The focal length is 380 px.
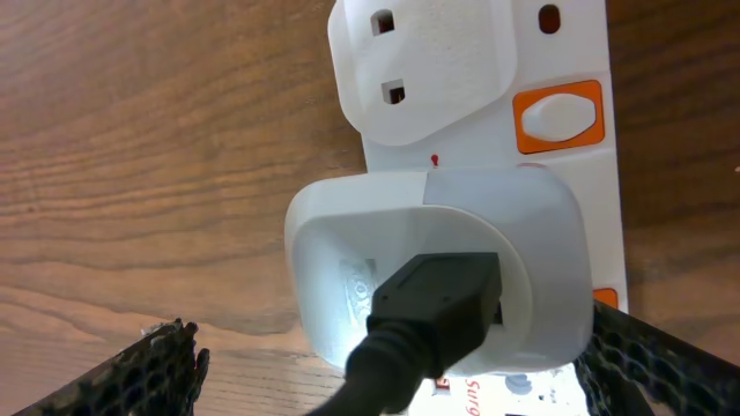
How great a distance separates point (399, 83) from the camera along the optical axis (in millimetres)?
101

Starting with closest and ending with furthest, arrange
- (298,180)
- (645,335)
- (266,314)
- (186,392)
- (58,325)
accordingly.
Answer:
(645,335) < (186,392) < (298,180) < (266,314) < (58,325)

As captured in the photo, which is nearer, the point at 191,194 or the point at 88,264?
the point at 191,194

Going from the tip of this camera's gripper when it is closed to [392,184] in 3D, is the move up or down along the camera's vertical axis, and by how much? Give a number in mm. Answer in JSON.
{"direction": "up", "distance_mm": 40}

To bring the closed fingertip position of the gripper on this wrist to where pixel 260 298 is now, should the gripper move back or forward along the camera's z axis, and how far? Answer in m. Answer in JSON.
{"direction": "forward", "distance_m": 0.079}

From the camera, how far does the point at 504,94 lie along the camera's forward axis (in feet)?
0.301

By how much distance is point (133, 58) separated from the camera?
175 mm

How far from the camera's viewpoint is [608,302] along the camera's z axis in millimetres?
101

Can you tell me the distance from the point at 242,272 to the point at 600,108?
0.153 meters

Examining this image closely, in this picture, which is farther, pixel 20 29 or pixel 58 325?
pixel 58 325

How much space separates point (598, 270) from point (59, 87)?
0.259 meters

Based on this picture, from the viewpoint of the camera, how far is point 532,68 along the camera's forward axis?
9.0 cm

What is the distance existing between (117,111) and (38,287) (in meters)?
0.147

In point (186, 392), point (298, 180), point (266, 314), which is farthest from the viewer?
point (266, 314)

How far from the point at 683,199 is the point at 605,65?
0.166ft

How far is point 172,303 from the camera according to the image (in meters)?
0.198

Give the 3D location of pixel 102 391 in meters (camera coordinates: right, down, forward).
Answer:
(-0.047, 0.033, 0.066)

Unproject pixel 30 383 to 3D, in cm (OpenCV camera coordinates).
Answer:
(-24.5, 12.9, 27.1)

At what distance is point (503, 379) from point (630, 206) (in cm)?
6.5

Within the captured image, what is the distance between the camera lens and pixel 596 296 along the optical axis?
0.329 ft

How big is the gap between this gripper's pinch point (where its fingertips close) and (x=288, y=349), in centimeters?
9.3

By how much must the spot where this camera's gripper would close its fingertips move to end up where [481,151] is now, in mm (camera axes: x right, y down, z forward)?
(30, -49, 3)

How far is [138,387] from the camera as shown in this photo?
0.076 meters

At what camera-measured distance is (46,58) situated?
197 millimetres

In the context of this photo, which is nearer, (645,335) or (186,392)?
(645,335)

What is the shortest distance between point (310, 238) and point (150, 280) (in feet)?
0.513

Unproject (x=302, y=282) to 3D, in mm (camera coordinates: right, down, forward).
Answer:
(-16, 19, 93)
